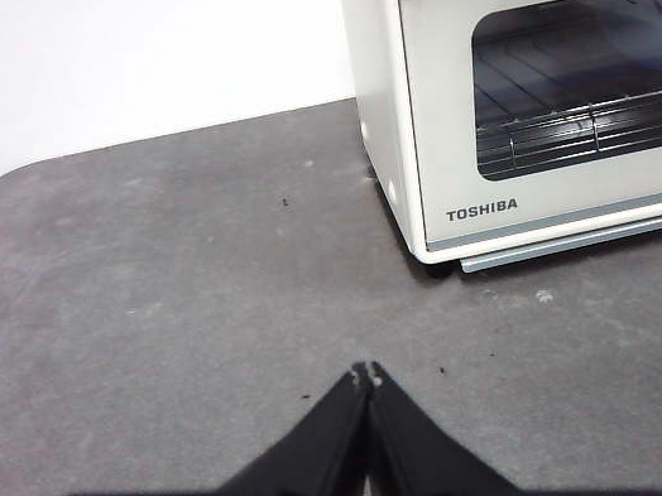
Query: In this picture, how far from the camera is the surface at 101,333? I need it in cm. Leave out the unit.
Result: 38.4
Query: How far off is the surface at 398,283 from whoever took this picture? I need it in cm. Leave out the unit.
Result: 36.9
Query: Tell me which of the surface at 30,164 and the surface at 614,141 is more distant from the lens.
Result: surface at 30,164
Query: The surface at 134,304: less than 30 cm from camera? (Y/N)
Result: N
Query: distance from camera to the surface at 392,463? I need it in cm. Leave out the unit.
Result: 8.5
